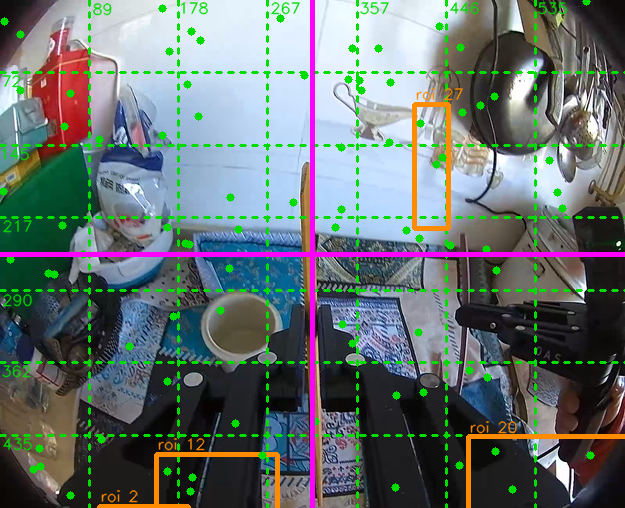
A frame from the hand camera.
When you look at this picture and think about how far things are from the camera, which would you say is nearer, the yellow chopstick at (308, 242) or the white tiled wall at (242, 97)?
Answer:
yellow chopstick
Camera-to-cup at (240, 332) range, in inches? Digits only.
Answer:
11.1
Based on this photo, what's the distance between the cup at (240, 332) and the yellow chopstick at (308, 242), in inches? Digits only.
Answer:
8.1
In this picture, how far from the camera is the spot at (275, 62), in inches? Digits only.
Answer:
10.0
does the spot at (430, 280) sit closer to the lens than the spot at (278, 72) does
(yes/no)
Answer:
No
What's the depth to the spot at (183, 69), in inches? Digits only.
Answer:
9.5
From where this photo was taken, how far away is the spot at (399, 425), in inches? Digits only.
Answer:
1.9
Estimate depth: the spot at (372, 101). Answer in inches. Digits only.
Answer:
11.6
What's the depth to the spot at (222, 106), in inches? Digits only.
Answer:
11.6
